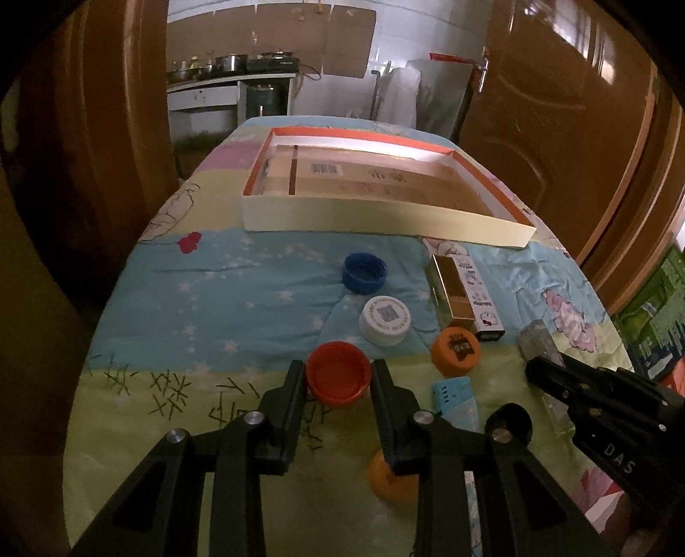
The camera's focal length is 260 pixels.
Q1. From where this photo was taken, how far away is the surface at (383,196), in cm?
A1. From the viewpoint of this photo, the surface at (383,196) is 26.0 cm away.

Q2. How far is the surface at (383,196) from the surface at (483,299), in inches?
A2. In the real scene, the surface at (383,196) and the surface at (483,299) are separated by 6.0 in, point to point.

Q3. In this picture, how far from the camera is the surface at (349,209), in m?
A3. The camera sees the surface at (349,209) at a depth of 0.195 m.

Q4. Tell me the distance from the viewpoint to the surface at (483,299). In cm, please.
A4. The estimated depth of the surface at (483,299) from the camera is 16.9 cm.

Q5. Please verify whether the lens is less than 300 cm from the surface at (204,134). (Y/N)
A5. Y

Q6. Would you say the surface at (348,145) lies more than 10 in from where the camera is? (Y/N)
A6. Y

